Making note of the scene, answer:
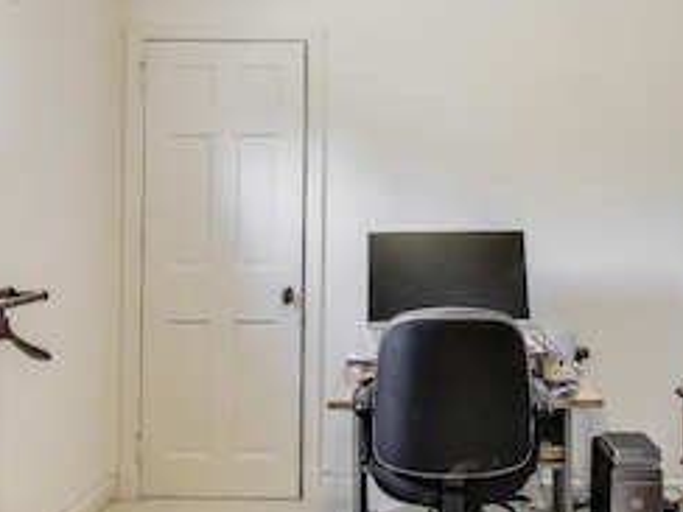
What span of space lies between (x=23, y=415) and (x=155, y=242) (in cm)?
102

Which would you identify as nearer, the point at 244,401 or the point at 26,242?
the point at 26,242

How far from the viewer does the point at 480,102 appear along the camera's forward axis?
353cm

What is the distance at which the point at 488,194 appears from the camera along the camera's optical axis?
3522 mm

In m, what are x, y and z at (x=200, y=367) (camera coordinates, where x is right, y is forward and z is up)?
(-0.62, 3.71, -0.52)

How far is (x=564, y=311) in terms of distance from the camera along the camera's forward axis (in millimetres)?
3482

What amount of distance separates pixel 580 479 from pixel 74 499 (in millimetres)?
2154

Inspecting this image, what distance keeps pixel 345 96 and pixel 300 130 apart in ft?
0.84

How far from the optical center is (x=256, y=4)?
366cm

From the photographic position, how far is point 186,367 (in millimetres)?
3725

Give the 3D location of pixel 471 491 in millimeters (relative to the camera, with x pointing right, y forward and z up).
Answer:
(396, 2250, -696)

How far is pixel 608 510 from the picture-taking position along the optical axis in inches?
110

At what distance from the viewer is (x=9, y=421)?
116 inches

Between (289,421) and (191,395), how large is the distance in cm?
47

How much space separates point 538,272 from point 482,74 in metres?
0.94

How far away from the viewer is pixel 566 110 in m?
3.48

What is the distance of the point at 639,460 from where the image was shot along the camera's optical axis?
280 centimetres

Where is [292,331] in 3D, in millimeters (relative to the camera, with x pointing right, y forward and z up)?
(-198, 3648, -353)

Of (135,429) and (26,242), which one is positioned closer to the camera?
(26,242)

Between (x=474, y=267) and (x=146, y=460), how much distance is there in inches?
70.6
